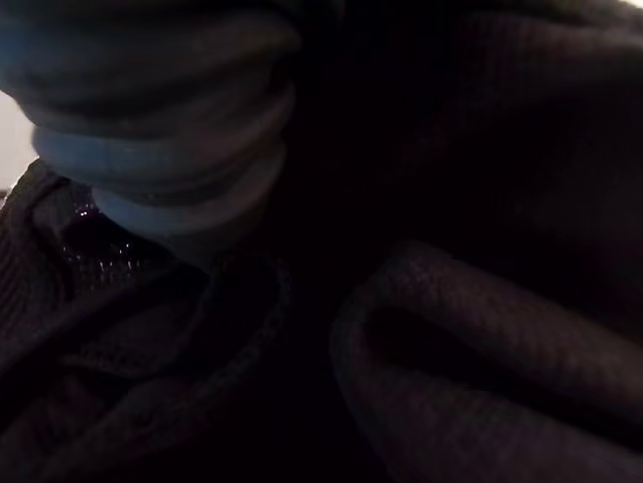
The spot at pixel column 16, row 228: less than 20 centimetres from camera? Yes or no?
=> yes
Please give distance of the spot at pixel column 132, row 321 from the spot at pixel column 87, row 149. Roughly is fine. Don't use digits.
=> three centimetres
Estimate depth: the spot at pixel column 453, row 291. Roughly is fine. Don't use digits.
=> five centimetres
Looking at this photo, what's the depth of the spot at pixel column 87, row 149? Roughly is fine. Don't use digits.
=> five centimetres
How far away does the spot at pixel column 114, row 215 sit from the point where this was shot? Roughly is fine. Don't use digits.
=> six centimetres
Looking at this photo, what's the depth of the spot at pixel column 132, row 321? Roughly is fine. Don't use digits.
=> six centimetres
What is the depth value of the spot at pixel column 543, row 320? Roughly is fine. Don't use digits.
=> five centimetres
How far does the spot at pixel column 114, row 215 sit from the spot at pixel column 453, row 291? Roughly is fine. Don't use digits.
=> six centimetres
